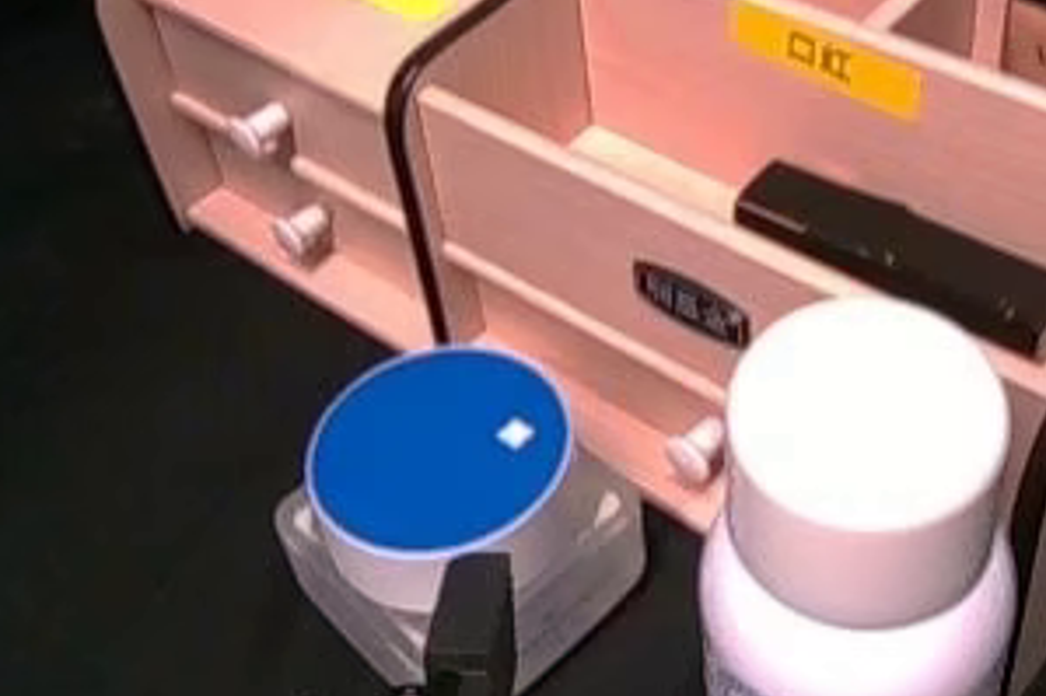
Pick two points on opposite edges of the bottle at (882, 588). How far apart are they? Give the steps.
Physical span ≈ 4.1 cm
Endpoints: (700, 580), (1015, 595)
Span in pixels = √((1015 - 700)² + (595 - 580)²) = 315 px
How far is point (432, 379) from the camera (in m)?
0.29
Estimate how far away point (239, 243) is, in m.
0.40
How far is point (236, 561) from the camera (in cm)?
32.2
